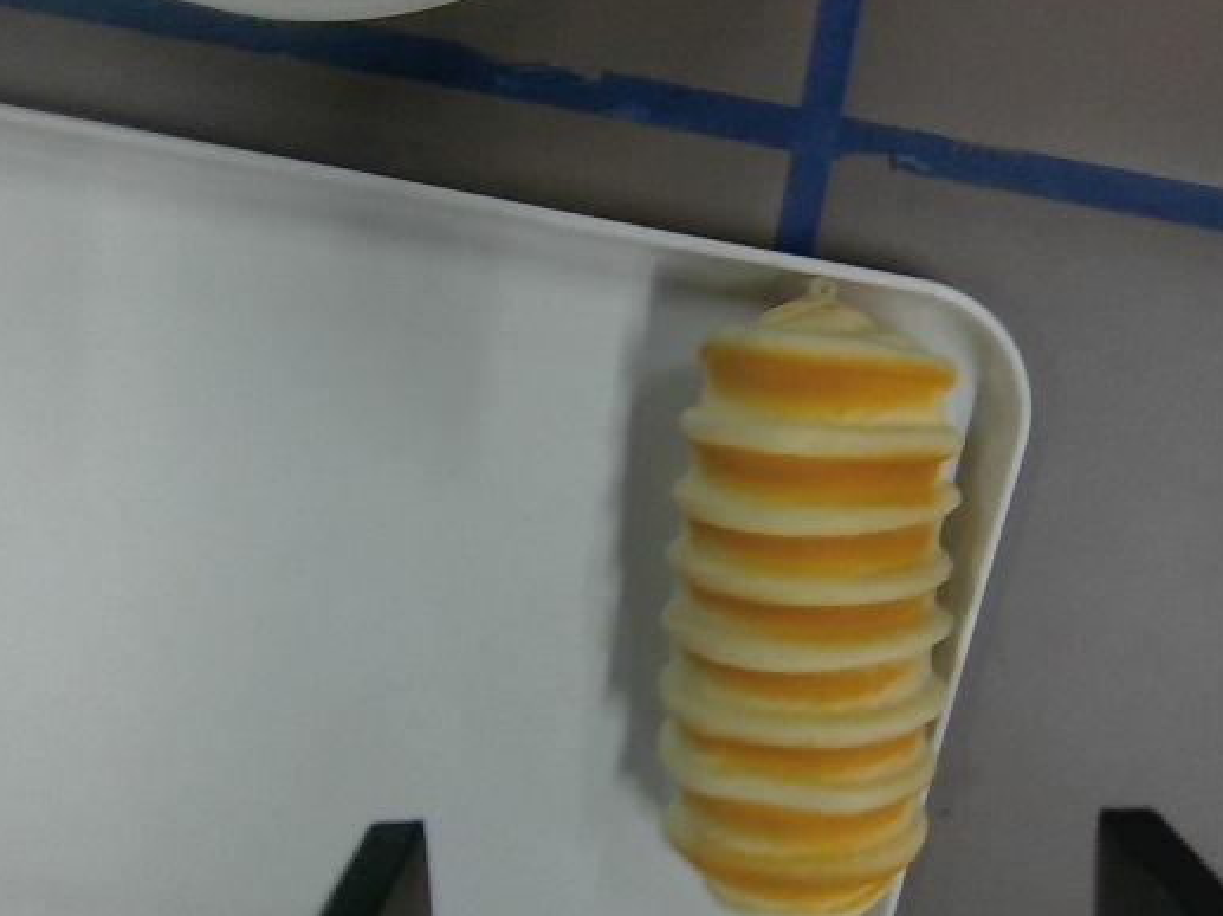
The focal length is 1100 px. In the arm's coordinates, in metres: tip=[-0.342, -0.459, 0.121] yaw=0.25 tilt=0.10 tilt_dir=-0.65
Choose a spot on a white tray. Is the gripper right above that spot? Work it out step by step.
White tray: at (299, 455)
Going straight down, the gripper lands at: (703, 630)
Gap right in the picture ≈ -0.095 m
Gap up in the picture ≈ 0.037 m
Picture right, in the arm's axes = (cos(yaw), sin(yaw)) = (cos(0.25), sin(0.25)) = (0.969, 0.247)
Picture up, in the arm's axes = (-sin(yaw), cos(yaw)) = (-0.247, 0.969)
Move = gap right · picture right + gap up · picture up = -0.095 · (0.969, 0.247) + 0.037 · (-0.247, 0.969) = (-0.101, 0.012) m
Goal = tip + move = (-0.342, -0.459) + (-0.101, 0.012) = (-0.443, -0.447) m
Length of the move = √((-0.101)² + 0.012²) = 0.102 m
Lined up (within 0.02 m)? 0.102 ≥ 0.02, so no
